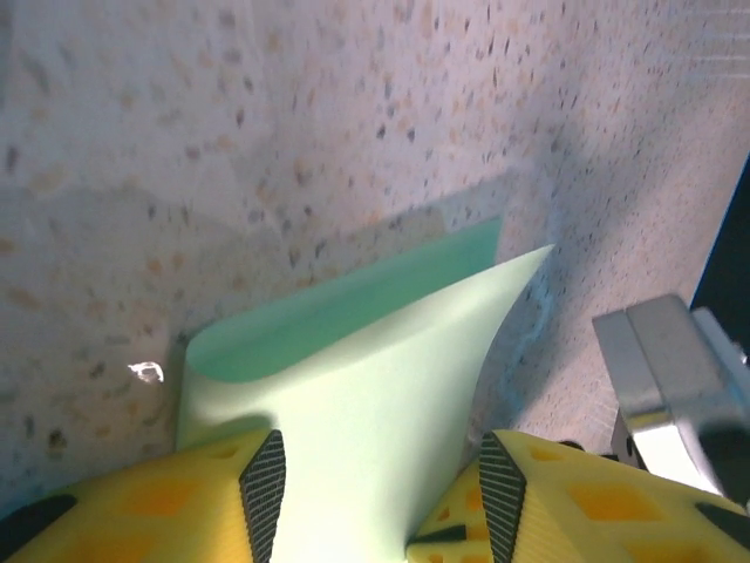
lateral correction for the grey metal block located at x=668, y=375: 6.6 centimeters to the right
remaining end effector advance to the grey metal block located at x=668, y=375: 1.6 centimeters
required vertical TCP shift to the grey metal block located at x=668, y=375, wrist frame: 0.7 centimeters up
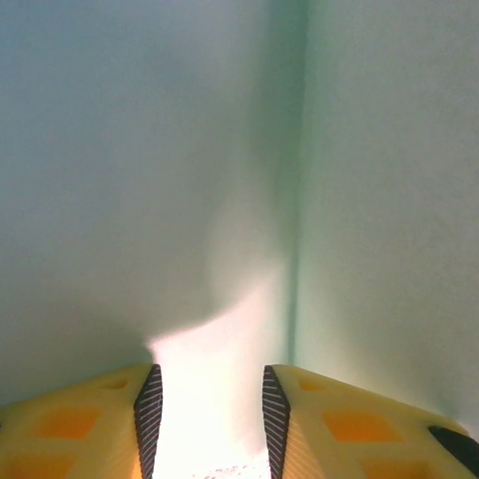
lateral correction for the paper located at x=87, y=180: 2.2 centimeters to the left
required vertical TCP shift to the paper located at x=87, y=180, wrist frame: 5.1 centimeters up
